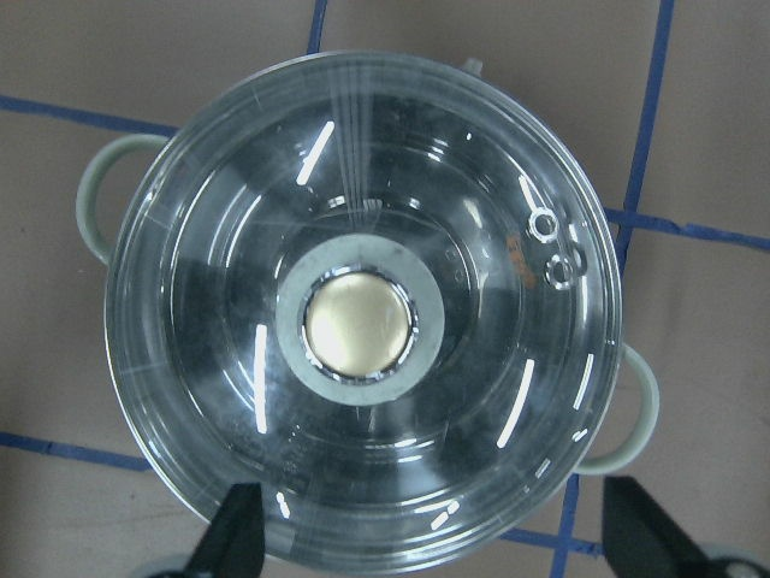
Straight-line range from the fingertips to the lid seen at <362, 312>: 7 centimetres.
